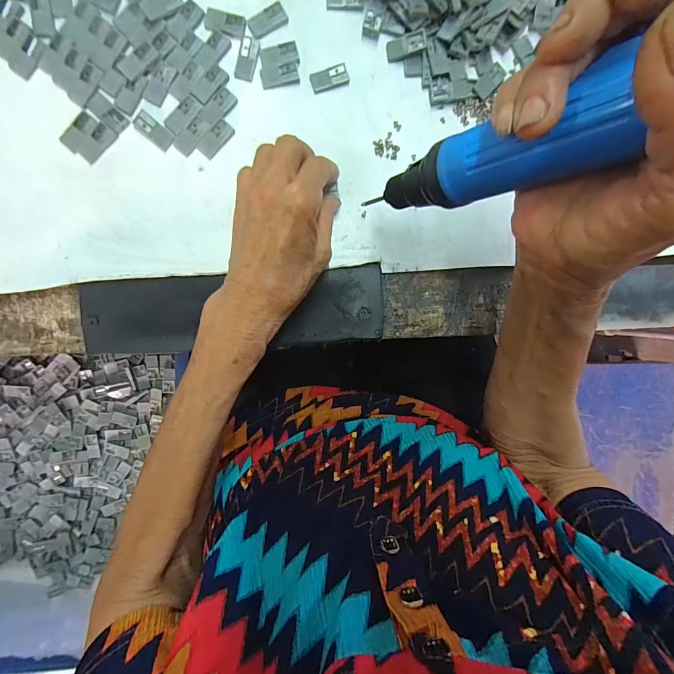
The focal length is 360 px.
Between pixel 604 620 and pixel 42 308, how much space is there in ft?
1.21

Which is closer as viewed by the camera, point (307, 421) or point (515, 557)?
point (515, 557)

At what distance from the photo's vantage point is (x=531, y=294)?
0.608ft

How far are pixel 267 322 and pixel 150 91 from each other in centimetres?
19.1

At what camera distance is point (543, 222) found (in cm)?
15.6

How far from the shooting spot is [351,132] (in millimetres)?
268

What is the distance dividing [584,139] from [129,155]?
0.27m

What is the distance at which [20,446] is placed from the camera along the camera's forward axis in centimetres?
40.5

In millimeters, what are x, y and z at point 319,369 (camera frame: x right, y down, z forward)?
(-19, 34, 381)

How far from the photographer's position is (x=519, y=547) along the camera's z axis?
0.20 meters

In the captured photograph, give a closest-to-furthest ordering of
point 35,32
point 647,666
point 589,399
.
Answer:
point 647,666 → point 35,32 → point 589,399

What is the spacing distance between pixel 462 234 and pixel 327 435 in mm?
193

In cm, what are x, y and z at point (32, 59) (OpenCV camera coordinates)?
(-20.8, -19.0, 23.8)

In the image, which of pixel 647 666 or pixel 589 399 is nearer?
pixel 647 666

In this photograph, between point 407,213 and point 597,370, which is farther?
point 597,370

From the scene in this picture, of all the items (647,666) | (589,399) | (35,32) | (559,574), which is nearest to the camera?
(647,666)

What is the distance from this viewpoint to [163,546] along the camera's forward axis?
219 mm

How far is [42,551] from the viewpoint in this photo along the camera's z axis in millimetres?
421

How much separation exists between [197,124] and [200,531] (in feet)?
0.96

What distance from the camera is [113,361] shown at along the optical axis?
0.41 metres

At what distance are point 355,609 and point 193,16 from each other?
1.265 feet

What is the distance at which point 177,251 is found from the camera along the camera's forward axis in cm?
25.4

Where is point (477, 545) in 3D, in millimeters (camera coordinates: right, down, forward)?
(81, 120, 210)
